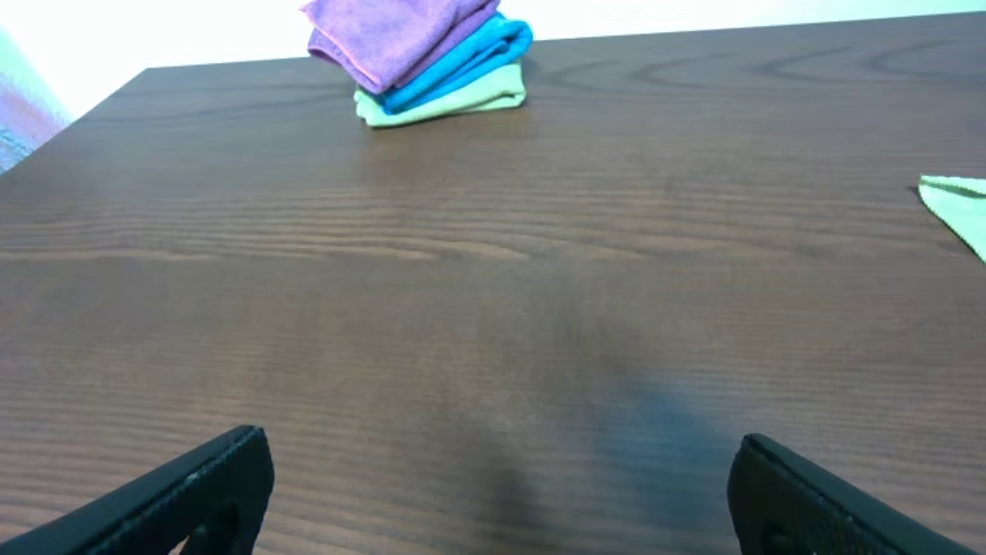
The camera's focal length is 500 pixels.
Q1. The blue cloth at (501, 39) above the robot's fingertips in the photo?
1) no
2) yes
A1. 2) yes

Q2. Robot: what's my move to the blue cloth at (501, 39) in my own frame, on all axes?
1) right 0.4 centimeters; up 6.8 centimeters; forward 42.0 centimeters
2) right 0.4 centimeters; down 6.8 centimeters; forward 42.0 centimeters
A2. 1) right 0.4 centimeters; up 6.8 centimeters; forward 42.0 centimeters

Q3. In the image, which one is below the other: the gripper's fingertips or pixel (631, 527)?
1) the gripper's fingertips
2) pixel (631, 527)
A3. 2) pixel (631, 527)

